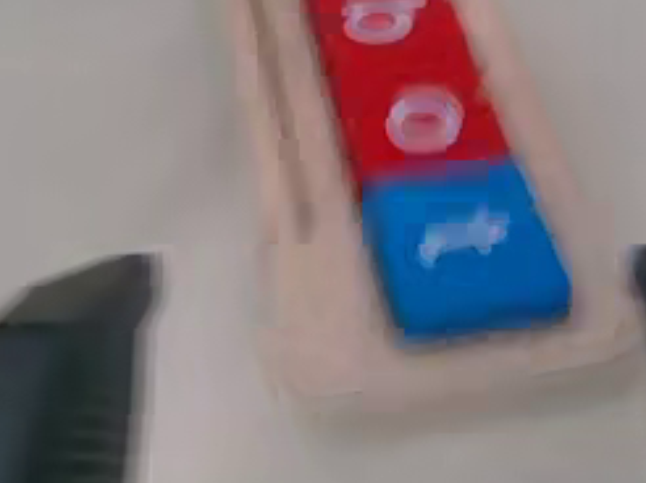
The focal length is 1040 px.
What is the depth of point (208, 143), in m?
0.219
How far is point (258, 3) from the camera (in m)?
0.236
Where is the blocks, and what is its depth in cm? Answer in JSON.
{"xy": [392, 74], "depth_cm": 20.4}
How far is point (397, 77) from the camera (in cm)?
20.4
